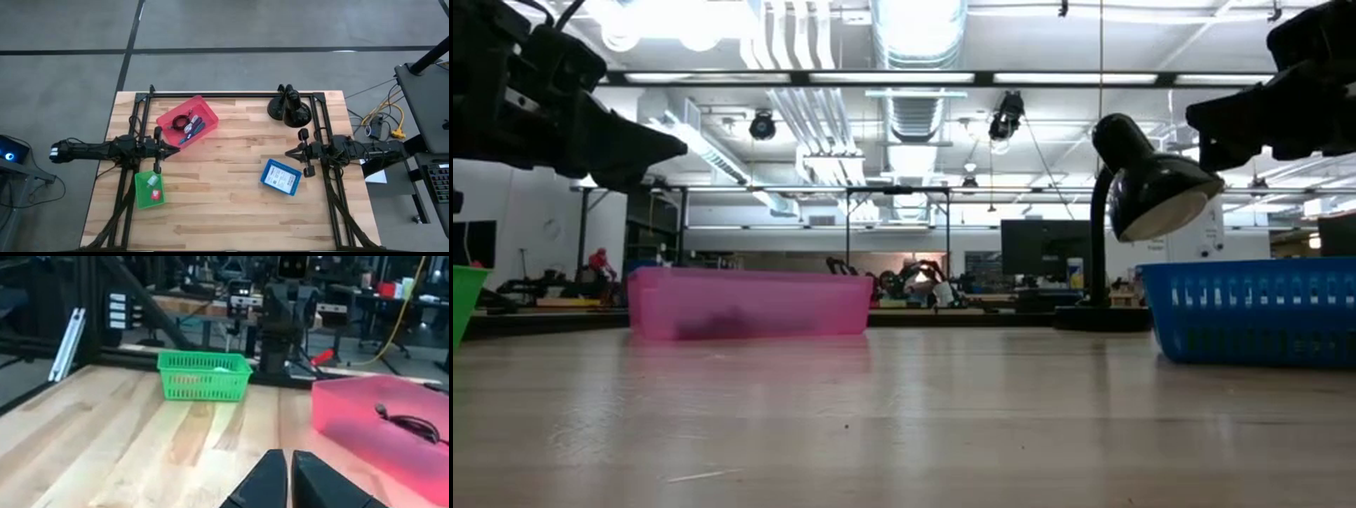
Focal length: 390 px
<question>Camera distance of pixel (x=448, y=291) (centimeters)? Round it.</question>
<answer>422</answer>
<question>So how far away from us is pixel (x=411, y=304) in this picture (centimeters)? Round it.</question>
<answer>397</answer>
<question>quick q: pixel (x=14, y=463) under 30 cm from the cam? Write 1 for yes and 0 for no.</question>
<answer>0</answer>
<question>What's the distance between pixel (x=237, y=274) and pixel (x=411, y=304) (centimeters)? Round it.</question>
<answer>307</answer>
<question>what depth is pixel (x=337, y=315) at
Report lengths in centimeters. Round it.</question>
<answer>61</answer>
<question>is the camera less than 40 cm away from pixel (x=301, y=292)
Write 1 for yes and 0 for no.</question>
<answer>0</answer>
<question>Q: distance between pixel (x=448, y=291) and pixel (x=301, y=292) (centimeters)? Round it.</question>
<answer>445</answer>
